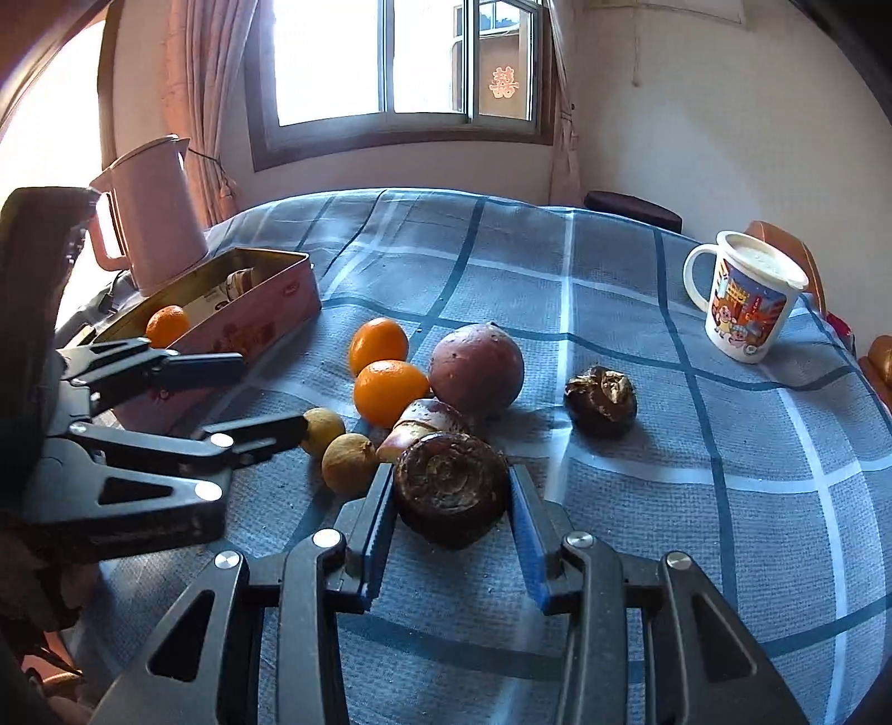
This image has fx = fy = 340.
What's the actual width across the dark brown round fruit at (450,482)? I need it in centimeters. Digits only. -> 3.7
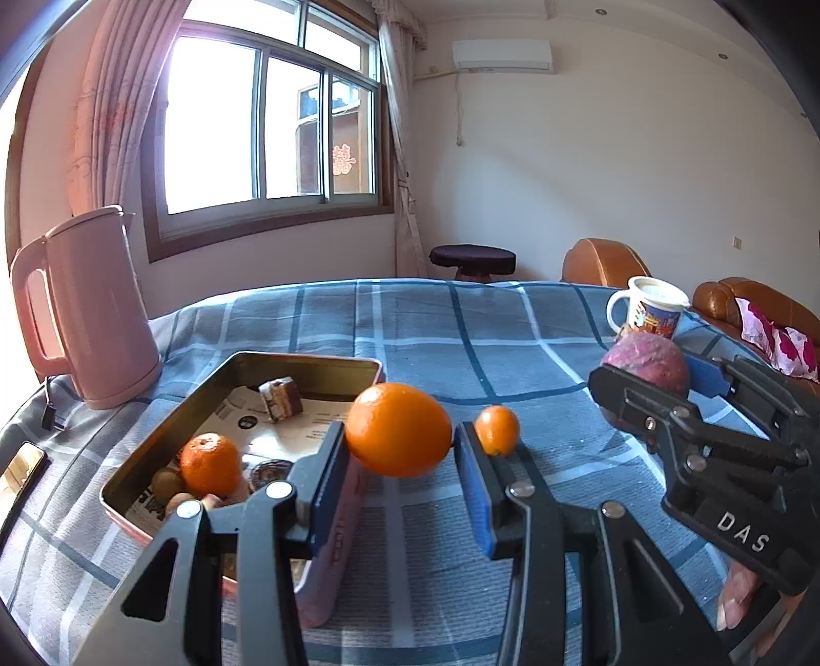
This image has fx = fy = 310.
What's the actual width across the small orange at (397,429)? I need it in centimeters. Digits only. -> 3.8
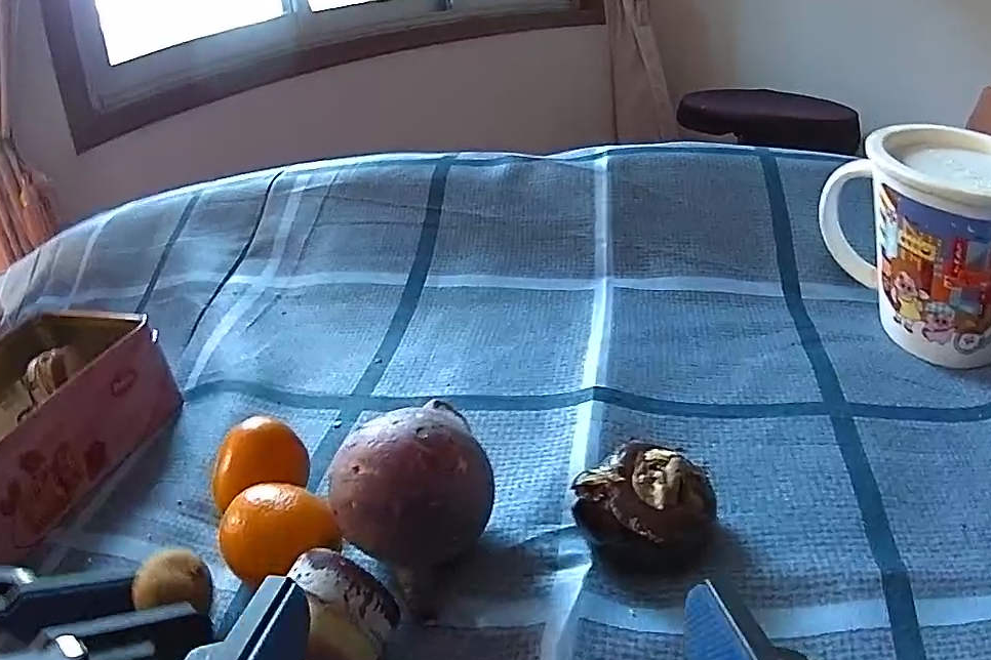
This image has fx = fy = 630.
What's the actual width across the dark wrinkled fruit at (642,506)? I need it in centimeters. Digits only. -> 4.0
